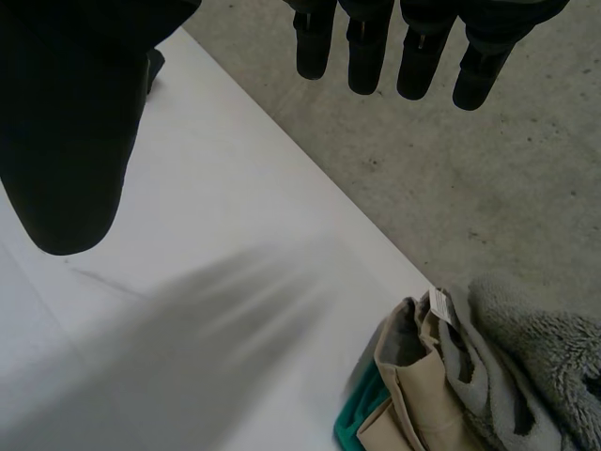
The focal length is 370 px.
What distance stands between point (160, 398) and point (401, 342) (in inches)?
7.61

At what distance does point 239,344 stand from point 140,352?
0.07 m

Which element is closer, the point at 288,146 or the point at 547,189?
the point at 547,189

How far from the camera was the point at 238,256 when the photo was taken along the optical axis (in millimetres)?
325

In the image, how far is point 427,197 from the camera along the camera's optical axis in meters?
0.62

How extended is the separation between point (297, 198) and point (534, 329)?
0.35 m

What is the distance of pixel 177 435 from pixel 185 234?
15.3 cm

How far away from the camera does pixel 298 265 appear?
37.9 centimetres

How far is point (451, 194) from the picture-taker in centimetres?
60.4

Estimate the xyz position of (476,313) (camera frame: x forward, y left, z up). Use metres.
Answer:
(0.262, -0.128, -0.065)

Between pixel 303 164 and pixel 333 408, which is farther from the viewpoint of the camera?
pixel 303 164

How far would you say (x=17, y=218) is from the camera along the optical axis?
0.694 ft

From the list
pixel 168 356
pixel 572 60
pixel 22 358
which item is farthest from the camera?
pixel 572 60

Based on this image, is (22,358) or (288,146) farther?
(288,146)

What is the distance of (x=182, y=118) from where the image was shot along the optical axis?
450 mm

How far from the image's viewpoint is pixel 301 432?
0.23 metres

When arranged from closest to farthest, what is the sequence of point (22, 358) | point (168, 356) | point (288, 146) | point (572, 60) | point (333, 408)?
point (22, 358) < point (168, 356) < point (333, 408) < point (572, 60) < point (288, 146)

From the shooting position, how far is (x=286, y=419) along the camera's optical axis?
235 millimetres

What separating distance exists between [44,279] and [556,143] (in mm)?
629

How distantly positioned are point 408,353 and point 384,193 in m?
0.41

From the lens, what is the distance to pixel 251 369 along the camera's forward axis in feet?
0.80

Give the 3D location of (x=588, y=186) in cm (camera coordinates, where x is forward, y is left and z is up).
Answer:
(52.4, -41.6, 5.1)

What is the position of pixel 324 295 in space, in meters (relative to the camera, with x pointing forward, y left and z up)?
(0.371, -0.027, -0.073)
